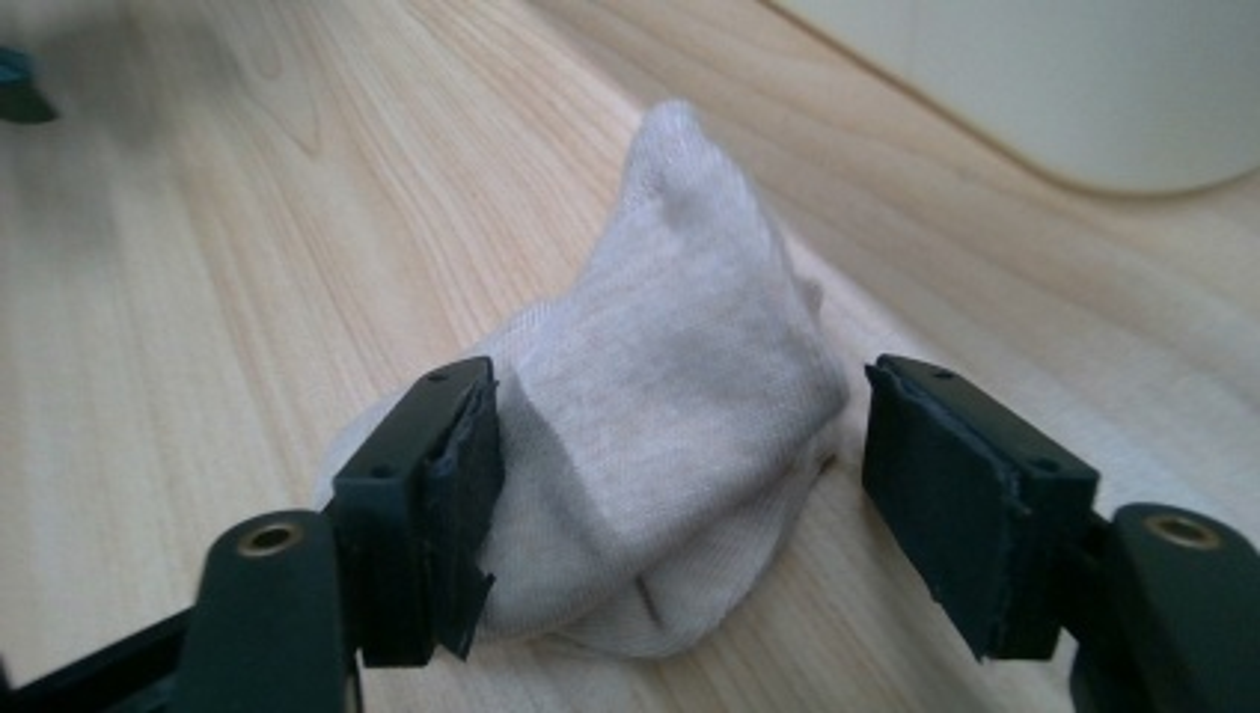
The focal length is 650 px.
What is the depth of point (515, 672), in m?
0.110
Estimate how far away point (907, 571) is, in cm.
10.1
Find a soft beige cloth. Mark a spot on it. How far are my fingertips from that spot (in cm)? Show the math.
Where the fingertips would meet: at (680, 394), depth ≈ 11.2 cm
Soft beige cloth: at (670, 393), depth ≈ 8.5 cm
Ahead = object depth − fingertip depth = 8.5 − 11.2 = -2.7 cm
Right of the fingertips ≈ -0.3 cm
Down from the fingertips ≈ -0.2 cm
Total distance = √(ahead² + right² + down²) = √((-2.7)² + (-0.3)² + (-0.2)²) = 2.7 cm
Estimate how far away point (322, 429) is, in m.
0.144
